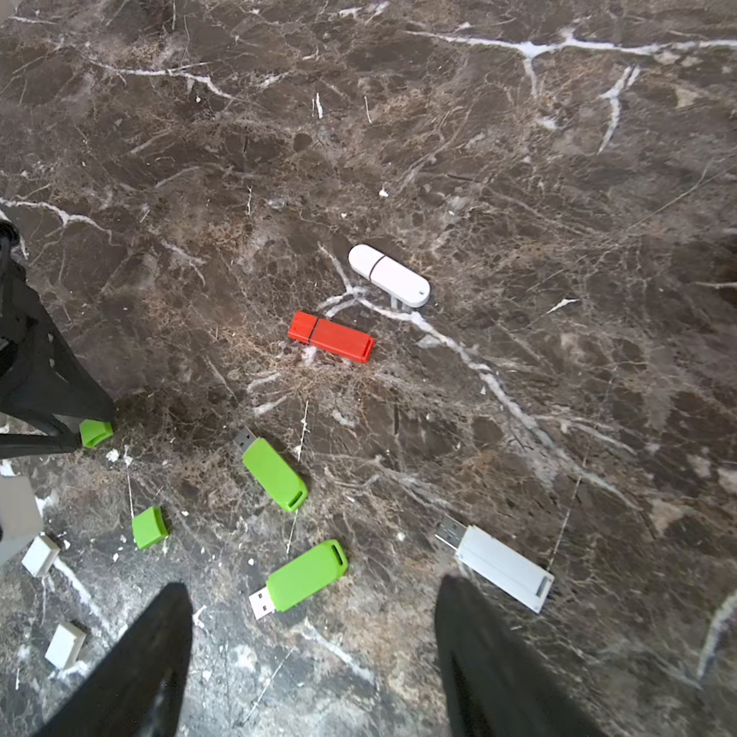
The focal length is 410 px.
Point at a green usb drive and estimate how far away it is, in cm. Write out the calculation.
Position in the image: (315, 569)
Edge pixels: (253, 608), (343, 552)
Span in the image = sqrt((343 - 253)^2 + (608 - 552)^2) = 106 px
Physical span: about 5.9 cm
Distance = focal length * physical span / span in the image = 410 * 5.9 / 106 = 22.8 cm
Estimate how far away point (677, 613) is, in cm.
18.5
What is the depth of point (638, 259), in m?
0.238
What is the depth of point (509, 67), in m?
0.303
